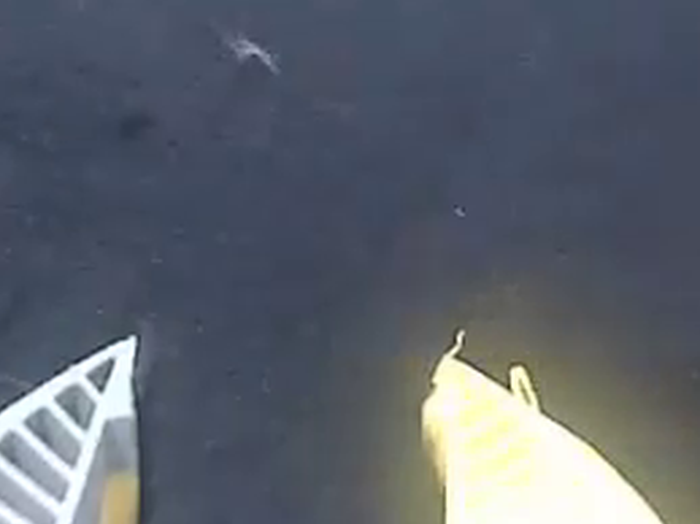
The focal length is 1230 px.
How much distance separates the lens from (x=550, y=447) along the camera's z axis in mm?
121

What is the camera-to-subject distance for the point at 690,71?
12.67 inches

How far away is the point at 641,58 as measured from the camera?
0.320 metres

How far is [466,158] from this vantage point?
279mm

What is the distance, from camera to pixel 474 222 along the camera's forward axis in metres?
0.268

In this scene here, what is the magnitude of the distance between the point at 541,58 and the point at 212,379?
134mm

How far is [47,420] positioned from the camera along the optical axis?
0.122 m

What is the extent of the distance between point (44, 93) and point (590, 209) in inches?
4.87

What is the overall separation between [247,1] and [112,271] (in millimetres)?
89

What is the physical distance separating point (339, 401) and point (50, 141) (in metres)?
0.080

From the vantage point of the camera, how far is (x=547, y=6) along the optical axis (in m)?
0.323

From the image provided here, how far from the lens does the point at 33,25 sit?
26.6 cm

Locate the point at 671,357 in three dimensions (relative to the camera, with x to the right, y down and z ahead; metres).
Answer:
(0.066, 0.019, 0.260)

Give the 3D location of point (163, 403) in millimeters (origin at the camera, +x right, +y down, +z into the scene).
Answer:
(-33, 25, 219)

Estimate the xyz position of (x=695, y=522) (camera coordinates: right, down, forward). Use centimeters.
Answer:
(6.4, 4.8, 23.7)

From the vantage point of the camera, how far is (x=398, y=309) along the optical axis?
0.247 metres

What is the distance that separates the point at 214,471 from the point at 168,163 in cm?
7.0

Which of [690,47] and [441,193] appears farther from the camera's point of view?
[690,47]

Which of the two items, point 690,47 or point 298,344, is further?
point 690,47

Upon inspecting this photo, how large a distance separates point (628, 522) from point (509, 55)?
0.212 m
